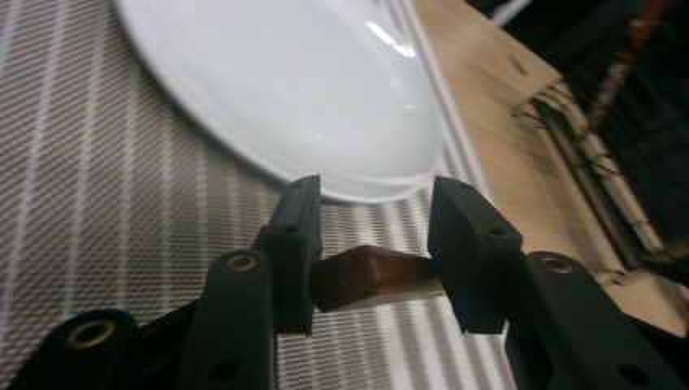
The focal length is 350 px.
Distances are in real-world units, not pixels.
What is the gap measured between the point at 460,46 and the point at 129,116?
15.22 inches

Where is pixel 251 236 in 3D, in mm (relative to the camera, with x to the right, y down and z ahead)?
(-38, 17, 142)

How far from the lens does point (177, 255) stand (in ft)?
0.402

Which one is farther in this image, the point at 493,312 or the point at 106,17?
the point at 106,17

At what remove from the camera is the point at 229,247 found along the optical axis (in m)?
0.135

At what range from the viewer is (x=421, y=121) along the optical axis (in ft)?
0.806

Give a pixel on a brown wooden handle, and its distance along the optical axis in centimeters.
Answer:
(366, 277), 8.0 centimeters

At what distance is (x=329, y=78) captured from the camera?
22.1 cm

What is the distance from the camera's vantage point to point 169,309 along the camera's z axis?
114 millimetres

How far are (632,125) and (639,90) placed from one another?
0.140 m

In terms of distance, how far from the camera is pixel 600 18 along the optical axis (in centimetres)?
140.5

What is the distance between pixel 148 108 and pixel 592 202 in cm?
41.0

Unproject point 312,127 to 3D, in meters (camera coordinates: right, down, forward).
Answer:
(-0.017, -0.037, 0.191)

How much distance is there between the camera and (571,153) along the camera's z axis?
0.388 m

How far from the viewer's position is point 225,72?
0.171m

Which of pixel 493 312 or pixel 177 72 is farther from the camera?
pixel 177 72

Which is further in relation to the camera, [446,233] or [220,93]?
[220,93]

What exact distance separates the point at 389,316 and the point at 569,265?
0.109 meters
